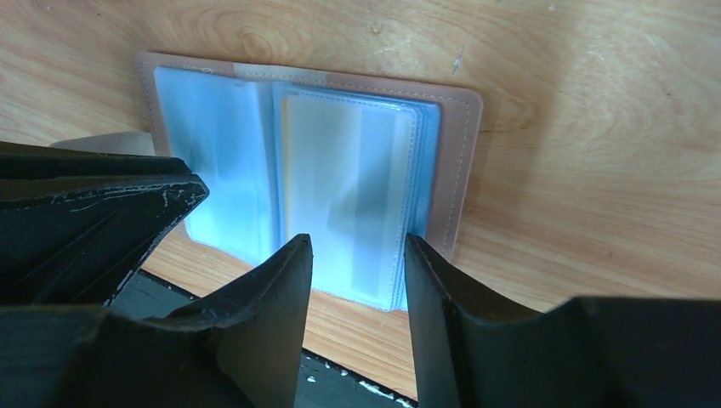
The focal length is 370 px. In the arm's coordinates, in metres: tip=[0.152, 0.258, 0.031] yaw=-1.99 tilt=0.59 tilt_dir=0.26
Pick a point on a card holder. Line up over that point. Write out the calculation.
Card holder: pixel (329, 161)
Going straight down, the gripper lands at: (353, 233)
Gap right in the picture ≈ -0.010 m
Gap up in the picture ≈ 0.032 m
Picture right, in the arm's axes = (cos(yaw), sin(yaw)) = (cos(-1.99), sin(-1.99)) = (-0.407, -0.913)
Picture up, in the arm's axes = (-sin(yaw), cos(yaw)) = (0.913, -0.407)
Move = gap right × picture right + gap up × picture up = -0.010 × (-0.407, -0.913) + 0.032 × (0.913, -0.407) = (0.033, -0.004) m
Goal = tip + move = (0.152, 0.258) + (0.033, -0.004) = (0.185, 0.254) m
Distance to move = √(0.033² + (-0.004)²) = 0.033 m
Lined up to begin with (within 0.02 m)? 0.033 ≥ 0.02, so no
